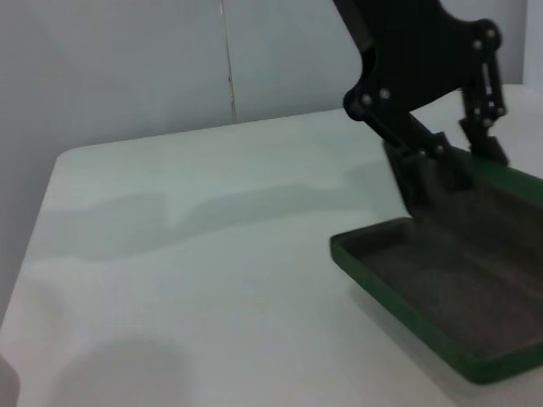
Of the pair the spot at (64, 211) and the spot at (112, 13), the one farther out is the spot at (112, 13).
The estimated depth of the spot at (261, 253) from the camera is 21.3 in.
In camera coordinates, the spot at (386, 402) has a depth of 15.3 in.
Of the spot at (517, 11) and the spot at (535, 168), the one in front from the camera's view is the spot at (535, 168).
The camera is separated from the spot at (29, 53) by 29.2 in.
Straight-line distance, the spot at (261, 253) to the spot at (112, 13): 14.5 in.
